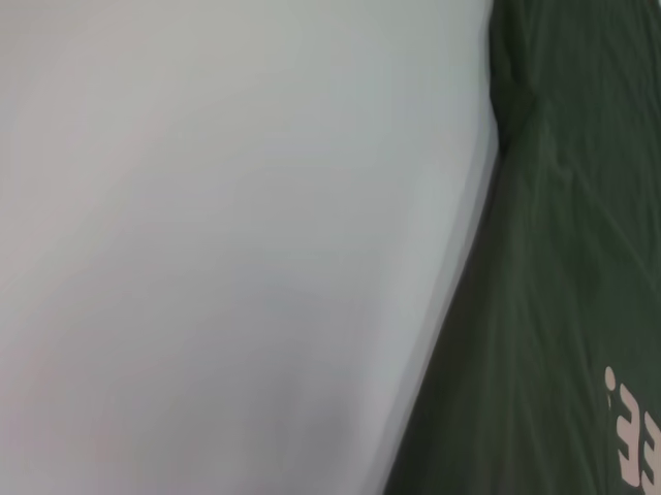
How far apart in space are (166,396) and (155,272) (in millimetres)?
29

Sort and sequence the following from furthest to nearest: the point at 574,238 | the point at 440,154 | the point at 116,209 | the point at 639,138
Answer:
the point at 639,138 > the point at 574,238 > the point at 440,154 > the point at 116,209

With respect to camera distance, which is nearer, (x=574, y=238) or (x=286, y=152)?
(x=286, y=152)

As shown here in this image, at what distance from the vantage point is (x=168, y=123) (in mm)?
163

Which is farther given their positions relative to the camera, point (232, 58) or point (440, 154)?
point (440, 154)

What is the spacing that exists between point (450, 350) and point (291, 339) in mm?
85

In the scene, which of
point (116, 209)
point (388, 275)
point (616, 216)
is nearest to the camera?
point (116, 209)

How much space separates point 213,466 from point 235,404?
1.6cm

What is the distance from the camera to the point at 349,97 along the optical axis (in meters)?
0.226

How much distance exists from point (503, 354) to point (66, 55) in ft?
0.662

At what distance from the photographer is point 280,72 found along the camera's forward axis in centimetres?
20.1

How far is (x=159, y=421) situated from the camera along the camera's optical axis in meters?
0.145

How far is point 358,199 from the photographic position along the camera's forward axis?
0.718ft

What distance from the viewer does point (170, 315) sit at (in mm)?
153

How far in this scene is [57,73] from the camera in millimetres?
143

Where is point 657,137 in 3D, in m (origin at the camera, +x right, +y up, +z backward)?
(0.280, 0.096, -0.533)

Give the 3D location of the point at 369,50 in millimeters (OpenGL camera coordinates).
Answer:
(18, 77, -242)

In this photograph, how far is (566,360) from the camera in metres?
0.312

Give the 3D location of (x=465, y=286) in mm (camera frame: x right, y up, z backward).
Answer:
(59, -14, -261)

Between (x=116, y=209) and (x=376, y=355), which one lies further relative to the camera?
(x=376, y=355)

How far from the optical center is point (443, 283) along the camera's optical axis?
0.249 metres

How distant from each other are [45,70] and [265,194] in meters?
0.067

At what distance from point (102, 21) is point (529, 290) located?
220 millimetres
